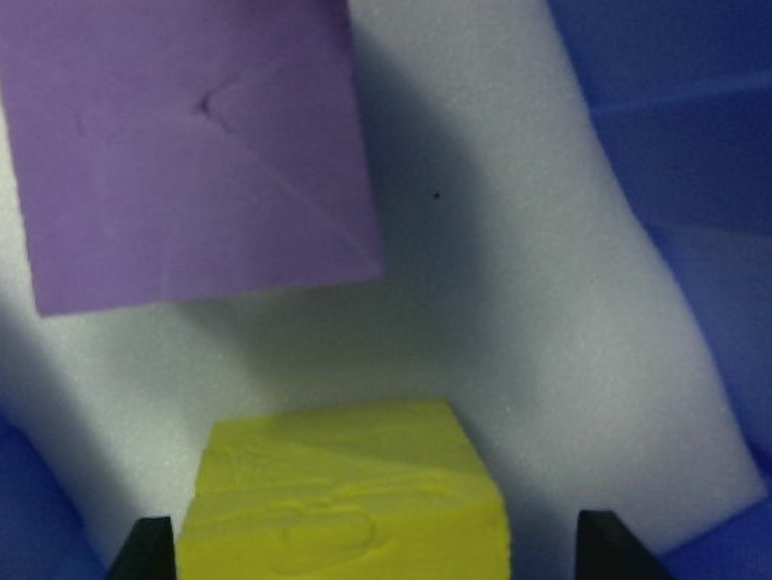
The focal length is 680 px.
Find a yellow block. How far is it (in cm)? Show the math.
Location: (341, 523)
Edges: (187, 521), (505, 521)
Apparent span = 505 - 187 = 318 px
Physical span ≈ 5.9 cm
Depth = focal length * physical span / apparent span = 680 * 5.9 / 318 = 12.6 cm
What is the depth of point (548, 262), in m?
0.174
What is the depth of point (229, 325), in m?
0.175
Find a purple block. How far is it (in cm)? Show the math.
Location: (175, 68)
Edges: (9, 128), (351, 84)
Apparent span = sqrt((351 - 9)^2 + (128 - 84)^2) = 345 px
Physical span ≈ 5.4 cm
Depth = focal length * physical span / apparent span = 680 * 5.4 / 345 = 10.6 cm
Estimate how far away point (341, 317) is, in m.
0.175
